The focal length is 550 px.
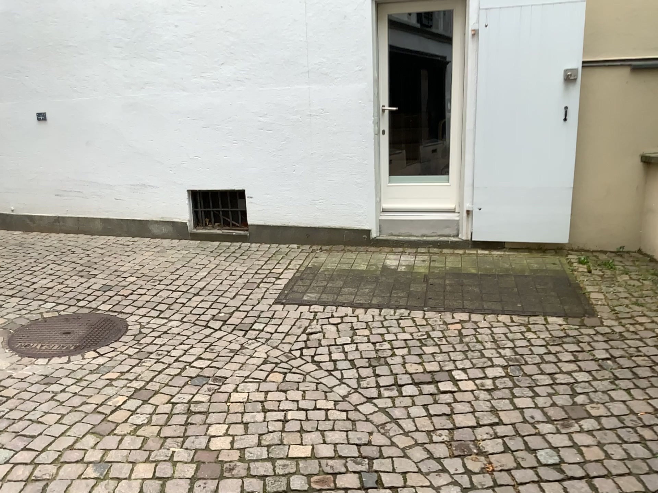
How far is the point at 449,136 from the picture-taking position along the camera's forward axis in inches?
191

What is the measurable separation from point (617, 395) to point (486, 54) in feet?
9.42

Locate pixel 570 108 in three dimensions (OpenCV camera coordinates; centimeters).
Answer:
(197, -111, 436)

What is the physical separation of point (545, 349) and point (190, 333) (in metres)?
2.18

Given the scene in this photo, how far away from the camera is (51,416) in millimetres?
2611

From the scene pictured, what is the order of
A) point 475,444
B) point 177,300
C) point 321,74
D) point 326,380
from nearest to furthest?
point 475,444, point 326,380, point 177,300, point 321,74

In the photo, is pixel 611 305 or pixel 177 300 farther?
pixel 177 300

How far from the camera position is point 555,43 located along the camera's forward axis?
423 centimetres

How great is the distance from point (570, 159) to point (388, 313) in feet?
6.78

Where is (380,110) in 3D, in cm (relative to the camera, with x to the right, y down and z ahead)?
(51, -121, 487)

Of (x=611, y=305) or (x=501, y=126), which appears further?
(x=501, y=126)

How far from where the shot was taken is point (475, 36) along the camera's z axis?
4.42 meters

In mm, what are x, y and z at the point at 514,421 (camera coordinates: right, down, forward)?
(881, 807, 2527)

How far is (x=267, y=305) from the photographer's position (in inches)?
157

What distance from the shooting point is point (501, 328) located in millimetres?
3422

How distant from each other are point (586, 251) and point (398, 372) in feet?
8.52

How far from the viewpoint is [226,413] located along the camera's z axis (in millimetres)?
2639

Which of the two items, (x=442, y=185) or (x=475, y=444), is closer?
(x=475, y=444)

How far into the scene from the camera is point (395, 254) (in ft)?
15.8

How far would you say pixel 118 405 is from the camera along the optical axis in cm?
270

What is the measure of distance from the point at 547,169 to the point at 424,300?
5.32ft

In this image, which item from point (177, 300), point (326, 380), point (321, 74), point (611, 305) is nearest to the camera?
point (326, 380)

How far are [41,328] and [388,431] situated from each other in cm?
249
